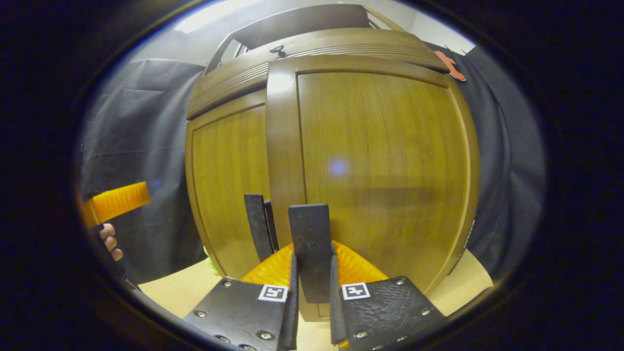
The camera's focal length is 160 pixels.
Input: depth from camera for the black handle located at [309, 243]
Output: around 129 millimetres
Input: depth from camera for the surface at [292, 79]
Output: around 159 millimetres
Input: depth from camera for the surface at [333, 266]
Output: around 102 millimetres
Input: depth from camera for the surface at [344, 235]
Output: around 176 millimetres
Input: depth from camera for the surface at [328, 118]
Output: around 165 millimetres
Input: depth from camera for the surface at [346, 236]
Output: around 176 millimetres
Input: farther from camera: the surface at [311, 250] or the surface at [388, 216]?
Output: the surface at [388, 216]
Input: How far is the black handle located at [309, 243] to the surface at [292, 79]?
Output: around 212 millimetres
